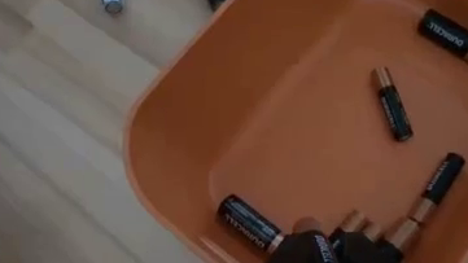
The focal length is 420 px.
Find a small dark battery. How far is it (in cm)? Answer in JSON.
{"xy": [381, 77], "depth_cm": 23.6}
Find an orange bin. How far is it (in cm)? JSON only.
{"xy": [258, 123], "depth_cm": 24.1}
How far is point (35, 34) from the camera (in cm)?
27.0
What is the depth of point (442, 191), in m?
0.218
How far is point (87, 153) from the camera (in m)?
0.245
